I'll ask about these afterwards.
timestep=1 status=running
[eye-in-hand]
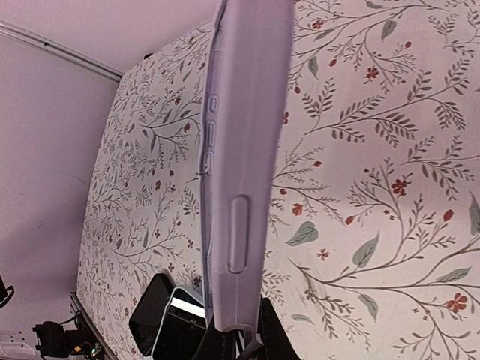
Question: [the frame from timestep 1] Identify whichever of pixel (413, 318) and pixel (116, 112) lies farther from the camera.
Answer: pixel (116, 112)

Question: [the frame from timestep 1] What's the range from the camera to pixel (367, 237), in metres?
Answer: 0.188 m

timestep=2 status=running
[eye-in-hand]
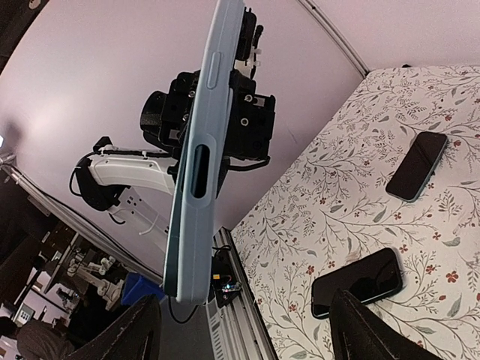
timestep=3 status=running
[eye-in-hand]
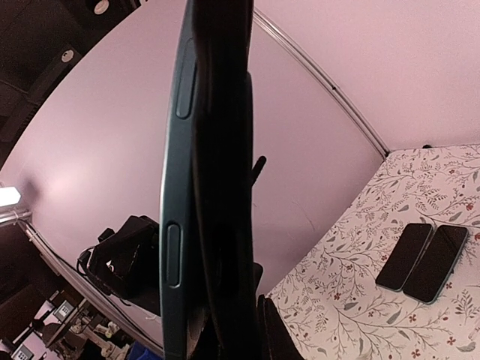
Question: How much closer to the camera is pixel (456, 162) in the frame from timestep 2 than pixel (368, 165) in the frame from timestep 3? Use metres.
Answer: 0.486 m

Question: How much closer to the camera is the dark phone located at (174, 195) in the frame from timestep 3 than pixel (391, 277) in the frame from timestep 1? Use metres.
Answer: 0.109 m

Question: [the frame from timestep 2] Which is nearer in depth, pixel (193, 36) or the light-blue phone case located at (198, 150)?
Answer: the light-blue phone case located at (198, 150)

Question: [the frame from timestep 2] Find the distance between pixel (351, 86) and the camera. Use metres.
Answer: 0.790 m

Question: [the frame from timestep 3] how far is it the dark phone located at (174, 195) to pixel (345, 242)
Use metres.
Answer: 0.627 m

